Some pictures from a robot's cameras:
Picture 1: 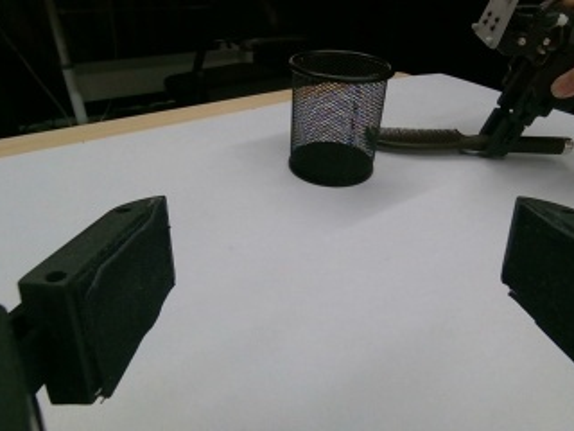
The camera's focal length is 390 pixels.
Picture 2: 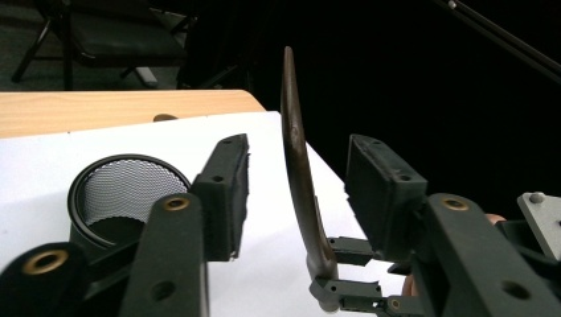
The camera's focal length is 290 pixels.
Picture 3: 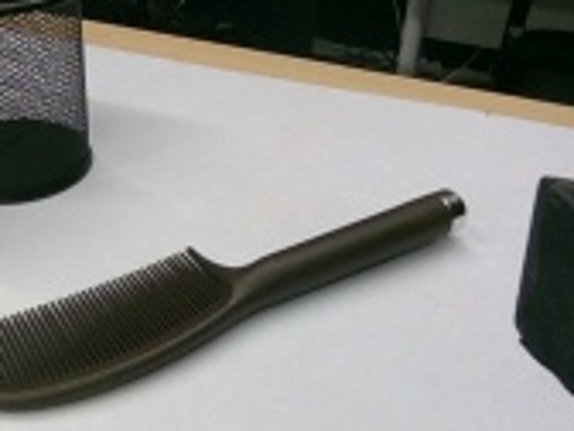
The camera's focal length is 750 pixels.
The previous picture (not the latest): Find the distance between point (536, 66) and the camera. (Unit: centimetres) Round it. The picture puts point (536, 66) at a depth of 82 centimeters.
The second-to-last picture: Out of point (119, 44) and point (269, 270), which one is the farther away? Of point (119, 44) and point (269, 270), the more distant from the viewpoint is point (119, 44).
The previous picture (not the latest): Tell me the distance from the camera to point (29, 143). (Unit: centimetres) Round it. From the look of it, point (29, 143) is 31 centimeters from the camera.
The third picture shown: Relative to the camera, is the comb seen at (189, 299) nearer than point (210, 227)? Yep
